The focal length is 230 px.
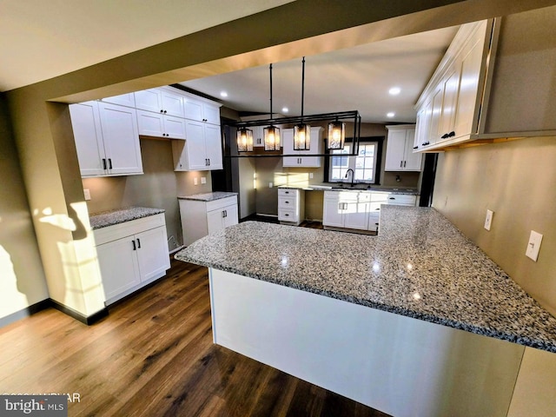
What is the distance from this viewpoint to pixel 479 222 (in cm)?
154

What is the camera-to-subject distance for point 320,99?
11.1 feet

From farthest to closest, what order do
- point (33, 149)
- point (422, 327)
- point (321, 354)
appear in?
point (33, 149) → point (321, 354) → point (422, 327)

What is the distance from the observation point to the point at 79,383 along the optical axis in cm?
160

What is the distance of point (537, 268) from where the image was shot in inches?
38.3

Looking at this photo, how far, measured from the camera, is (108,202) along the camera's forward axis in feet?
9.20

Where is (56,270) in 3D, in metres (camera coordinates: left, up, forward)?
(2.21, -0.62, 2.26)

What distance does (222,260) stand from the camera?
137cm

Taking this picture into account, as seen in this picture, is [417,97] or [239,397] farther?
[417,97]

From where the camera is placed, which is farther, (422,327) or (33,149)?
(33,149)

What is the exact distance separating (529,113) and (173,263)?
3.84 meters

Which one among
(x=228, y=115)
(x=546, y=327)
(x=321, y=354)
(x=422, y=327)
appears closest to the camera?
(x=546, y=327)

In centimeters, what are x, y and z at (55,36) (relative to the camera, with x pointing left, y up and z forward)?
(122, 94, 123)

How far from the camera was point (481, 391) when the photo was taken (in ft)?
3.62

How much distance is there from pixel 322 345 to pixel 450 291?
32.1 inches

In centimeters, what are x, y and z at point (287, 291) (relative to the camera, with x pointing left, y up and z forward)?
(-6, -54, 146)

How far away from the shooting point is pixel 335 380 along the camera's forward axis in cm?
147

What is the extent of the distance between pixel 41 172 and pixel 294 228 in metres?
2.33

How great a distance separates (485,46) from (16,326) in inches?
160

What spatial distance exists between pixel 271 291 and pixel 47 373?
5.91 feet

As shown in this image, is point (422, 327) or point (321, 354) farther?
point (321, 354)

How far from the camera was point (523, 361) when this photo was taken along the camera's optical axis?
3.33 feet

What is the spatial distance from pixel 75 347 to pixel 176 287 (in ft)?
3.35
